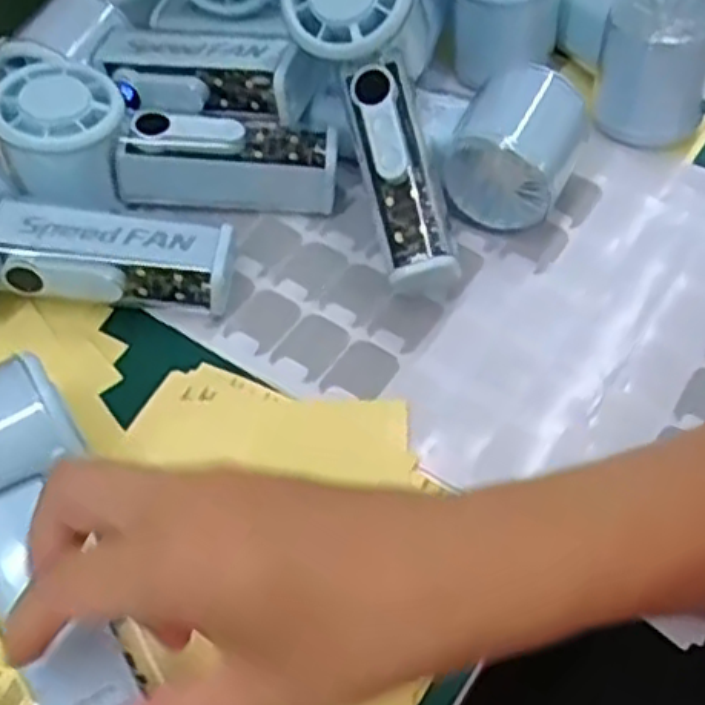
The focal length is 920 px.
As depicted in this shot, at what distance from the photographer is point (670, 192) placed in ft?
1.506

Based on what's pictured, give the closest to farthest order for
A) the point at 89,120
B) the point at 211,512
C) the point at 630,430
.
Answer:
the point at 211,512 < the point at 630,430 < the point at 89,120

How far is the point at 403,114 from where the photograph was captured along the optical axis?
0.402 metres

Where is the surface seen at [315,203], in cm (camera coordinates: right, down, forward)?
(-1.8, -7.1, 44.6)

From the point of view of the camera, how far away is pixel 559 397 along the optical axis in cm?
38.4

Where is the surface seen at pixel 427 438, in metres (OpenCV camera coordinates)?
(0.031, 0.036, 0.379)

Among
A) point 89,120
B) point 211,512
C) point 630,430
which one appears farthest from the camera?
point 89,120

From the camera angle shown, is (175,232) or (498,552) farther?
(175,232)

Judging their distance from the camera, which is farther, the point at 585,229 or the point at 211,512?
the point at 585,229

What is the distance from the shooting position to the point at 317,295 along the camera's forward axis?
16.73 inches

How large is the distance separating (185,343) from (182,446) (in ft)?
0.178

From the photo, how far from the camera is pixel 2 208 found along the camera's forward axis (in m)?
0.409

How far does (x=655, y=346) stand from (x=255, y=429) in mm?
178

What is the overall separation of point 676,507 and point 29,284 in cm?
28.0

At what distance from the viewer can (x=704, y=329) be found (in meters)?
0.411

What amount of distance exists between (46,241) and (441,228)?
0.167m

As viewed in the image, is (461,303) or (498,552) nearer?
(498,552)

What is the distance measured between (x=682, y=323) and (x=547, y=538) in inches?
7.91

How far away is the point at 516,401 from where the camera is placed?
384 mm

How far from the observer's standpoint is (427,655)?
230 mm

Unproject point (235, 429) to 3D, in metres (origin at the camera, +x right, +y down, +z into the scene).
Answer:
(-0.048, 0.032, 0.381)

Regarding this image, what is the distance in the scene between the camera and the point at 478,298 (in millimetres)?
419

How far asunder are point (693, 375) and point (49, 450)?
0.265m
